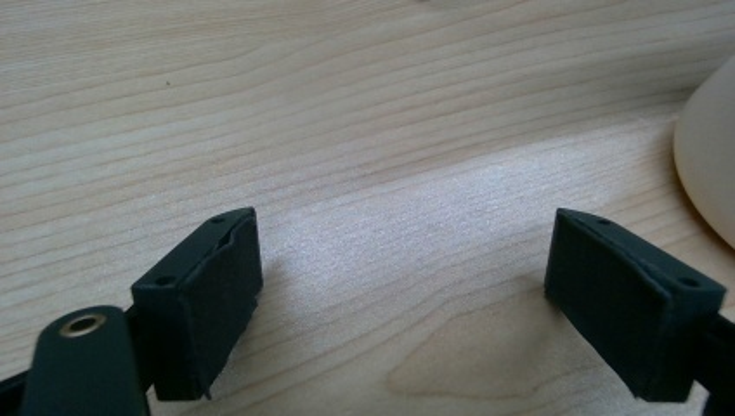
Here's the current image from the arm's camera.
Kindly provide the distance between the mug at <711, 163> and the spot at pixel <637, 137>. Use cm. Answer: About 2.5 cm apart.
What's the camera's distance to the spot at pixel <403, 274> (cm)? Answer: 10.4 cm from the camera.
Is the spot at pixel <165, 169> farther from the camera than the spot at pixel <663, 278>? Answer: yes
